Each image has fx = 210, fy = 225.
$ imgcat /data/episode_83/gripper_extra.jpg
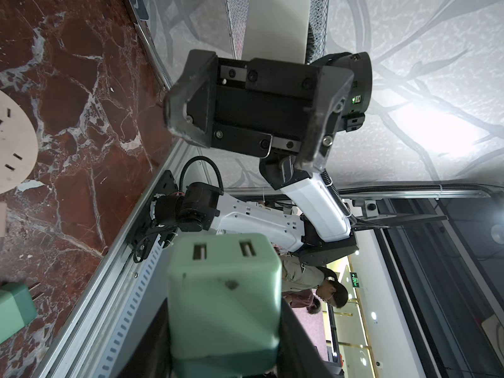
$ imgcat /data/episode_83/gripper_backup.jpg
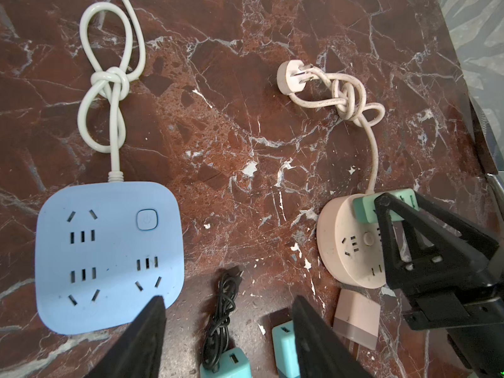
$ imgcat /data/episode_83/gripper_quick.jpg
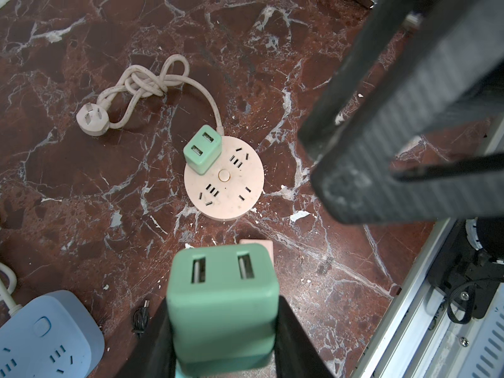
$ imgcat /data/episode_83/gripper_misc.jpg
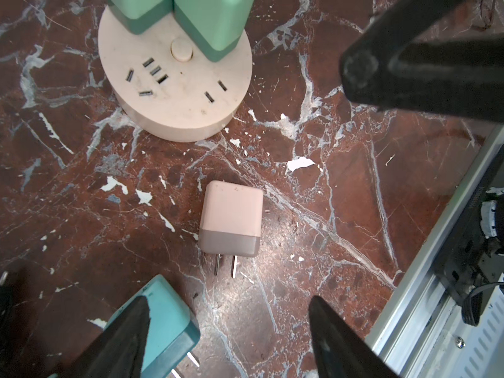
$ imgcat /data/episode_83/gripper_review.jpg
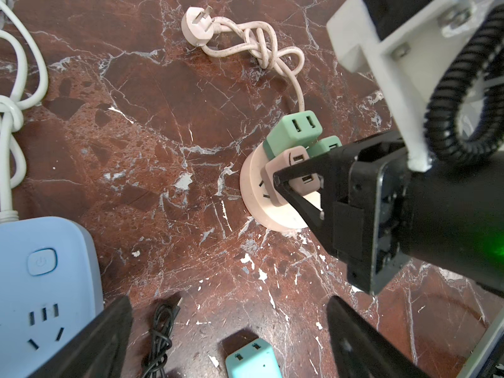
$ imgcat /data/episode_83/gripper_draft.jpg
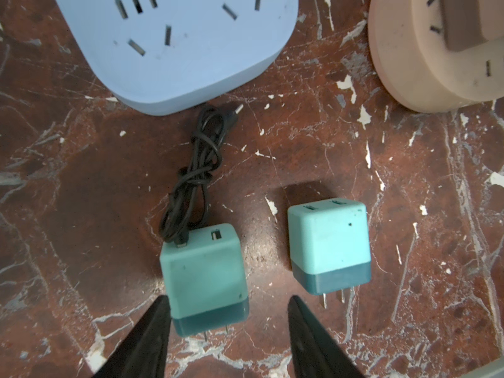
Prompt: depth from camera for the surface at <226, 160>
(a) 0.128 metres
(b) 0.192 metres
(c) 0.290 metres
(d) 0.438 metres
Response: a

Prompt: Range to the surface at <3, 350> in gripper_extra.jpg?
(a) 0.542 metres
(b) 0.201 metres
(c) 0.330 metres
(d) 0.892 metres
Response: b

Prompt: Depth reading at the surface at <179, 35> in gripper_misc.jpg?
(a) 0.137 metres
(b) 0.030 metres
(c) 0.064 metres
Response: a

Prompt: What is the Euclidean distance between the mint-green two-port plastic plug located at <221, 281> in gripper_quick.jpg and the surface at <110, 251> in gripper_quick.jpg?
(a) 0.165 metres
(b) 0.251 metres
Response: b

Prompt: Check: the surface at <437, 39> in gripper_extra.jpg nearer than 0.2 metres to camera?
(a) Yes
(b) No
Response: b

